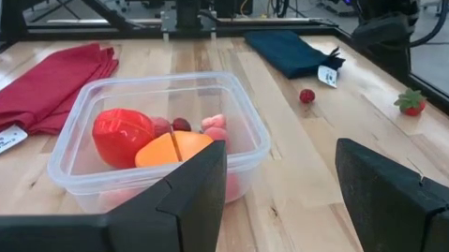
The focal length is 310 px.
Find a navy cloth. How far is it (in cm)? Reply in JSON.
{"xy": [280, 46], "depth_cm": 63.6}
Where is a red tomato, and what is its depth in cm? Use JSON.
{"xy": [124, 127], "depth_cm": 29.0}
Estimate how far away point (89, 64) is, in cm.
51.6
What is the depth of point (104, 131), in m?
0.285
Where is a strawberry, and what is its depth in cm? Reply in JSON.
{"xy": [411, 102], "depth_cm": 44.1}
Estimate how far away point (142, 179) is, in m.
0.214
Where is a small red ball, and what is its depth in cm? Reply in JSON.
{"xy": [306, 95], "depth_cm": 45.5}
